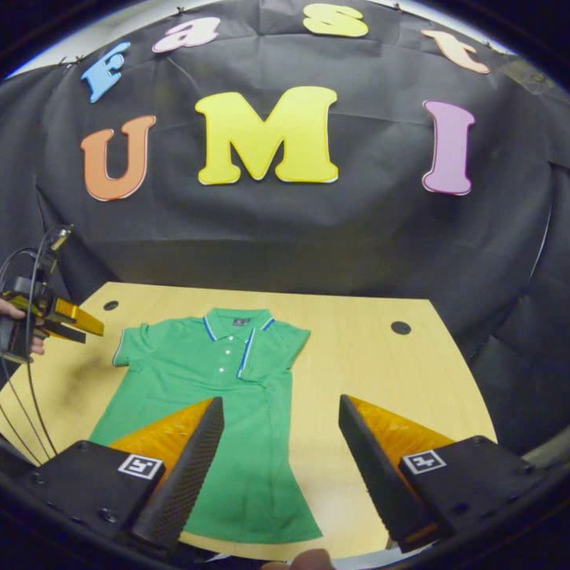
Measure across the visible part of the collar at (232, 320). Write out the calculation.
Actual size ≈ 16.7 cm
Opposite edges: (205, 326), (269, 313)
Size in the image = √((269 - 205)² + (326 - 313)²) = 65 px
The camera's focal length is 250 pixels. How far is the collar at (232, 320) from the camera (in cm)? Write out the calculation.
Depth = focal length × actual size / size in the image = 250 × 16.7 / 65 = 64.2 cm
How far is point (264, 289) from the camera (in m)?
0.761
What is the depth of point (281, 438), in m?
0.339
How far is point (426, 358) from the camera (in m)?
0.472
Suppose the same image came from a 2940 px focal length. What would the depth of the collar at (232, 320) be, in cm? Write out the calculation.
Depth = focal length × actual size / size in the image = 2940 × 16.7 / 65 = 755.4 cm
